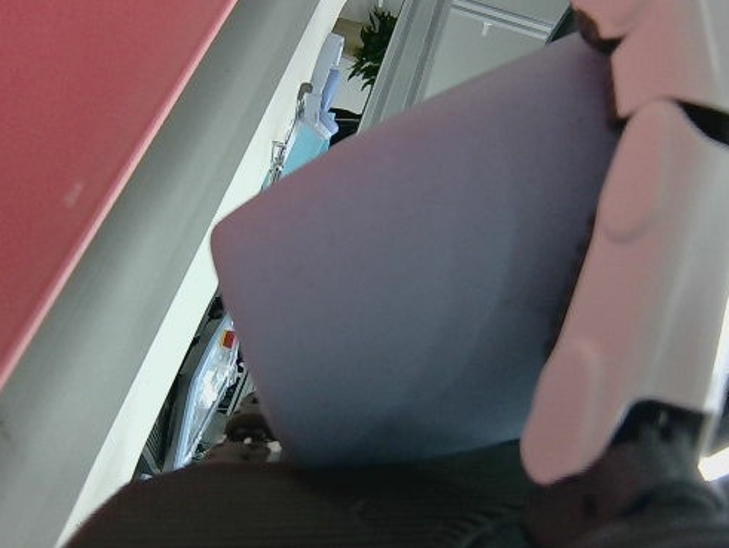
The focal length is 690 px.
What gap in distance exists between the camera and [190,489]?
3.62 inches

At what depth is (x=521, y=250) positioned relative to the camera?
0.104m

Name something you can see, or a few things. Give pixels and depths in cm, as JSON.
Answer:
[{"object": "cup", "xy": [461, 288], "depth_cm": 10.4}, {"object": "box wall", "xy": [2, 125], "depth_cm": 24.3}]

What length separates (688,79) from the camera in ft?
0.258

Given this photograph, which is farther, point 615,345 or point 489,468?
point 489,468

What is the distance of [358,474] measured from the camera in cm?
10.5

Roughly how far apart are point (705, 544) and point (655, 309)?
2.3 cm

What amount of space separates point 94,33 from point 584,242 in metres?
0.243

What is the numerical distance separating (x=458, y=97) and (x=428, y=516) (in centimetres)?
6.4

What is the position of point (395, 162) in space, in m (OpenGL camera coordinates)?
(0.005, 0.017, -0.107)

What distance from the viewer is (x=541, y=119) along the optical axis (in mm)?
106

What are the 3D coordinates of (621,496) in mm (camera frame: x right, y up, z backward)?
(25, -22, -69)

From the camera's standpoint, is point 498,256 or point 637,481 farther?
point 498,256

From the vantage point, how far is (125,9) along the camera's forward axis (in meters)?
0.287

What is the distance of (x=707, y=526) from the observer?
64 millimetres

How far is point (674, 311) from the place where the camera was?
0.236ft
